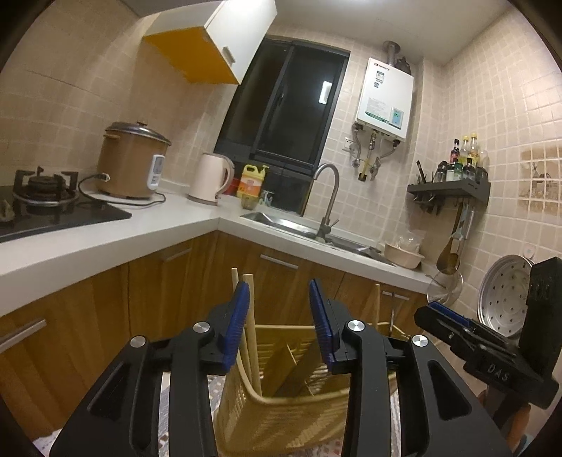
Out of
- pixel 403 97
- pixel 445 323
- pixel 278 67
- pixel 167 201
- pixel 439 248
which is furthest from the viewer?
pixel 278 67

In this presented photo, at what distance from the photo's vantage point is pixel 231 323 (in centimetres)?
8.1

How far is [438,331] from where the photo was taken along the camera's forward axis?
125mm

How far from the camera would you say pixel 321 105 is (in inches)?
50.65

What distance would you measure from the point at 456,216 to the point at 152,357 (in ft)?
3.45

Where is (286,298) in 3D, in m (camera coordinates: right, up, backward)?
(0.019, -0.258, -0.821)

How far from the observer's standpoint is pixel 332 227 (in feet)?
4.38

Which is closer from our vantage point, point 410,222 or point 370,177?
point 410,222

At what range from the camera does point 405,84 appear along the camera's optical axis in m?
1.01

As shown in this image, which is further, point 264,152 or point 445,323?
point 264,152

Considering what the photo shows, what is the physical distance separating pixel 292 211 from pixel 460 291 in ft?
3.55

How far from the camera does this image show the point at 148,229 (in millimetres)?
403

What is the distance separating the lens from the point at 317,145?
1314 mm

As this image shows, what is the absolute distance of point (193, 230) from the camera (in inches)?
23.49

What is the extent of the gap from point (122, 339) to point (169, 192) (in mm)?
811

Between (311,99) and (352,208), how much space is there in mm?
813

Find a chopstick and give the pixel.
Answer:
(250, 316)

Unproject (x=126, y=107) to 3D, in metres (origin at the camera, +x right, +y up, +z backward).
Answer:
(-0.706, 0.572, -0.669)
